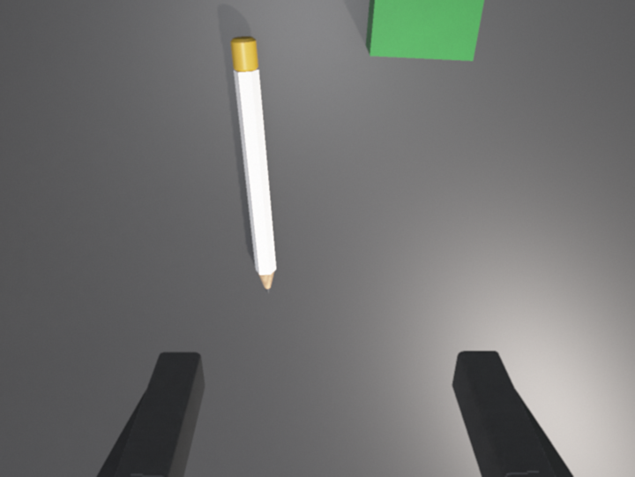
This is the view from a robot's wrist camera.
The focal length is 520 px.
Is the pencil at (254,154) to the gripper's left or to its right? left
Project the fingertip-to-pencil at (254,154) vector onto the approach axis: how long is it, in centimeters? ~10.5 cm
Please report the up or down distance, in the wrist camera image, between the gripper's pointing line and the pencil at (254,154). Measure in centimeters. 1.6 cm up
